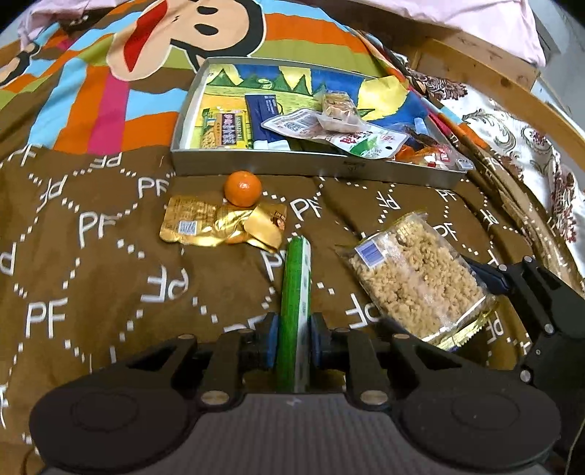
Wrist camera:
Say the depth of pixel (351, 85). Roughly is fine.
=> approximately 41cm
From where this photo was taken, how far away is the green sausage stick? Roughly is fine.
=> approximately 15cm
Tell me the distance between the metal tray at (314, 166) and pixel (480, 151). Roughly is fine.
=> approximately 28cm
